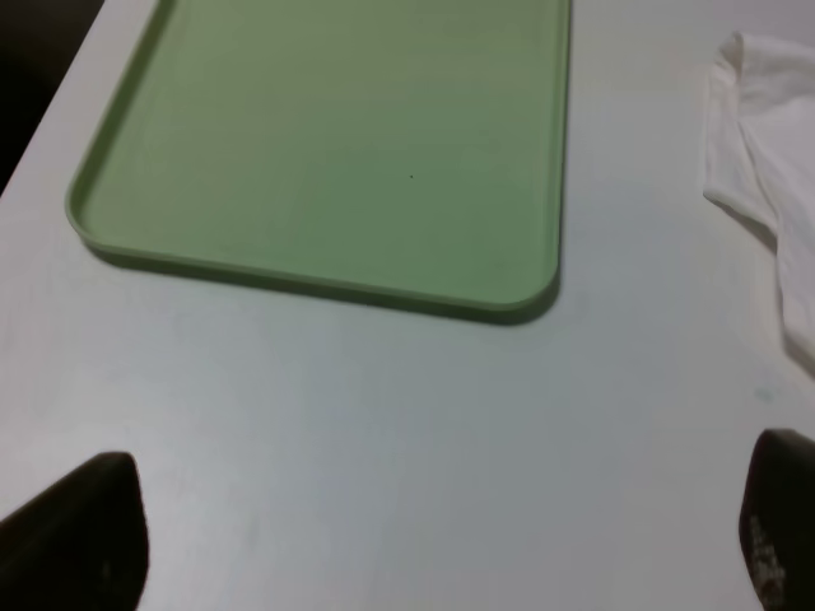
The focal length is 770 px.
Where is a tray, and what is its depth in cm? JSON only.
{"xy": [331, 140], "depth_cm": 44.5}
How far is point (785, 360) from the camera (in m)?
0.39
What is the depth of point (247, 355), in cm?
37.4
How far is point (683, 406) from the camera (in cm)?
37.6
